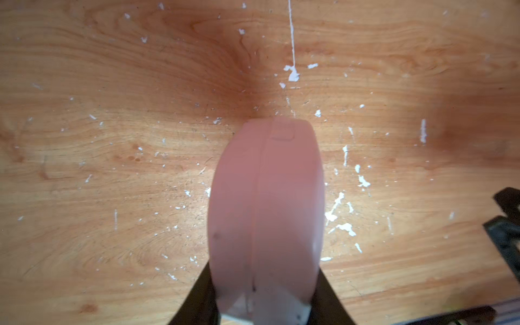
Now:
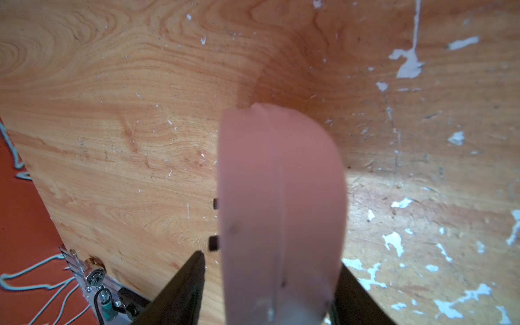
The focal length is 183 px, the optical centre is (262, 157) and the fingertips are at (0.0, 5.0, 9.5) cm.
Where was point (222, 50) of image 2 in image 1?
[165, 50]
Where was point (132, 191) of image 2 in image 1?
[2, 223]
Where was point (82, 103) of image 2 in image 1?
out of view
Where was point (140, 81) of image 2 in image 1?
[43, 70]
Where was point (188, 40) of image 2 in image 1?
[124, 35]
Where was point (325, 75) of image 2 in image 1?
[250, 77]
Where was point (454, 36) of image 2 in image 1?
[308, 62]
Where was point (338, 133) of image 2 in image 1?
[262, 115]
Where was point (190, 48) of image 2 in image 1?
[127, 44]
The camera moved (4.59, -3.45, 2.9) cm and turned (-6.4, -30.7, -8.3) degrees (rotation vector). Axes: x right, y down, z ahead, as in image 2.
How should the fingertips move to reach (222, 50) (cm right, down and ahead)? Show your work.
Match in image 1: (165, 50)
Lens distortion: small
Corrected for the turn = (165, 50) rotated by (6.4, 30.7, 8.3) degrees = (285, 28)
Parallax in x = 285 − 222 = 63 px
Pixels from centre = 285 − 262 = 23 px
Depth = (focal length × move right − pixels from centre × move ahead) / parallax = (183 × 4.59 − 23 × 2.9) / 63 = (839.97 − 66.7) / 63 = 773.27 / 63 = 12.3 cm
Right of the camera ≈ -2.7 cm
Down from the camera ≈ -6.7 cm
Offset = (right, down, depth) − fingertips = (-2.7, -6.7, 12.3) − (0.0, 5.0, 9.5) = (-2.7, -11.7, 2.8) cm
Would closing now pinch that exact spot? no
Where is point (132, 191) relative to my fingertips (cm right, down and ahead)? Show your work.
Match in image 1: (2, 223)
Lens distortion: small
Corrected for the turn = (2, 223) rotated by (6.4, 30.7, 8.3) degrees = (179, 163)
Parallax in x = 179 − 132 = 47 px
Pixels from centre = 179 − 262 = -83 px
Depth = (focal length × move right − pixels from centre × move ahead) / parallax = (183 × 4.59 − (-83) × 2.9) / 47 = (839.97 − (-240.7)) / 47 = 1080.67 / 47 = 23.0 cm
Right of the camera ≈ -16.6 cm
Down from the camera ≈ 4.0 cm
Offset = (right, down, depth) − fingertips = (-16.6, 4.0, 23.0) − (0.0, 5.0, 9.5) = (-16.6, -1.0, 13.5) cm
Would closing now pinch that exact spot? no
